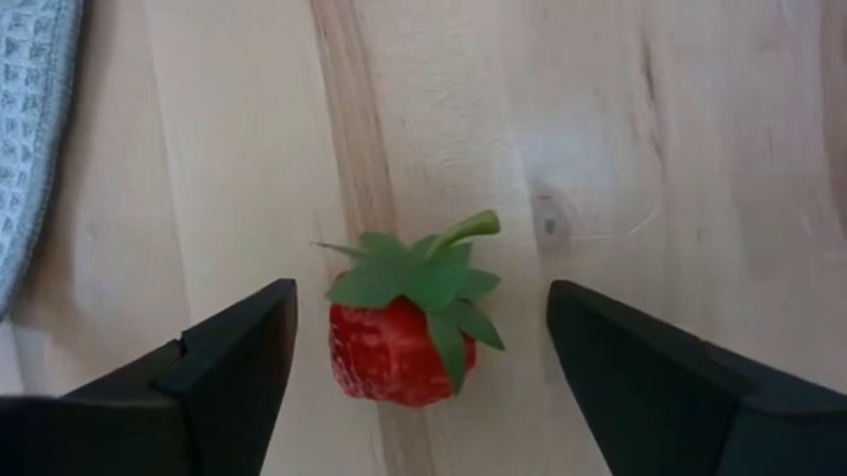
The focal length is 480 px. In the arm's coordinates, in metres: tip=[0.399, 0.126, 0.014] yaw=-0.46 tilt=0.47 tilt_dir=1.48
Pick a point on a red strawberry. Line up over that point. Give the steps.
Red strawberry: pixel (405, 325)
Spot straight below the gripper: (426, 299)
Gap right in the image ≈ -0.005 m
Gap up in the image ≈ -0.006 m
Image right, in the arm's axes = (cos(yaw), sin(yaw)) = (cos(-0.46), sin(-0.46)) = (0.896, -0.444)
Image up, in the arm's axes = (-sin(yaw), cos(yaw)) = (0.444, 0.896)
Move = gap right × image right + gap up × image up = -0.005 × (0.896, -0.444) + (-0.006) × (0.444, 0.896) = (-0.007, -0.003) m
Target = tip + move = (0.399, 0.126) + (-0.007, -0.003) = (0.392, 0.123) m
Distance to move = √((-0.007)² + (-0.003)²) = 0.008 m
Lined up before moving (within 0.02 m)? 0.008 < 0.02, so yes
